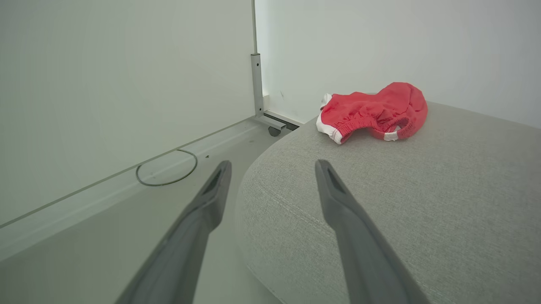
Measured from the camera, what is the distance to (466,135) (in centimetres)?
33.3

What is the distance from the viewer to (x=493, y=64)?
50.5 cm

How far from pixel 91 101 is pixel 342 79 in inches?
31.99

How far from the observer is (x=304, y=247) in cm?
24.2

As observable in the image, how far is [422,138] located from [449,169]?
78 mm

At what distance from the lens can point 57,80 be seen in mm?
464

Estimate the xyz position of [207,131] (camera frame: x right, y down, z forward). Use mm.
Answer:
(-253, -119, 848)

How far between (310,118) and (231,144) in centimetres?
38.4

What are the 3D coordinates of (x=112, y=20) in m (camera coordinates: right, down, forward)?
(-0.396, -0.354, 0.503)

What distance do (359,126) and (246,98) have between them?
71.9cm

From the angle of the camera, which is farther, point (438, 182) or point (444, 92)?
point (444, 92)

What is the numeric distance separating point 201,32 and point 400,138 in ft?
2.278

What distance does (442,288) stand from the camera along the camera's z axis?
0.183m

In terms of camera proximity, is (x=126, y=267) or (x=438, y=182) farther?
(x=126, y=267)

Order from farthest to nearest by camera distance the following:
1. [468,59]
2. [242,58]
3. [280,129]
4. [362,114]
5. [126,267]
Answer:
1. [280,129]
2. [242,58]
3. [468,59]
4. [126,267]
5. [362,114]

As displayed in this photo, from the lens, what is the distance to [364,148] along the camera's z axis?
1.083ft

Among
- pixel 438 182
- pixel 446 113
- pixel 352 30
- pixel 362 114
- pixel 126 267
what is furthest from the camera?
pixel 352 30

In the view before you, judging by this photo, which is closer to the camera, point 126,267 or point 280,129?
point 126,267

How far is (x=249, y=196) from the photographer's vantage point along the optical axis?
309mm

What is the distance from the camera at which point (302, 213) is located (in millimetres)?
264

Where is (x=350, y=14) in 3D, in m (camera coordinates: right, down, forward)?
(0.277, -0.496, 0.687)

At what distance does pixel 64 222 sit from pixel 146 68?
49.2 centimetres

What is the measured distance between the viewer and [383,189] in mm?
263
